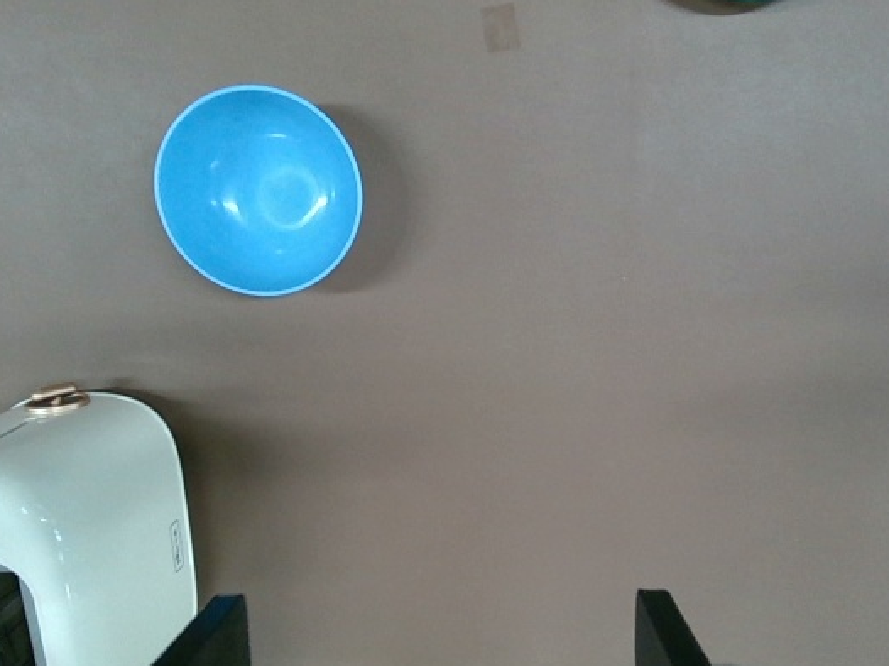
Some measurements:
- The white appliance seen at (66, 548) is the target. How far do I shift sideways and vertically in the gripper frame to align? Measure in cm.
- Shift 23.7 centimeters left and 6.9 centimeters down.
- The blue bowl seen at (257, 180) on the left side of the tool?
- yep
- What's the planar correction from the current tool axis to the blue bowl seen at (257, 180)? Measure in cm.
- Move the gripper 15.3 centimeters left and 16.1 centimeters up.
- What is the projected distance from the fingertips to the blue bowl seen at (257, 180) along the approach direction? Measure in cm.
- 31.4 centimeters or so.
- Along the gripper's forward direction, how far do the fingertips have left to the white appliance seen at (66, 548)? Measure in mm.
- It's 212 millimeters.
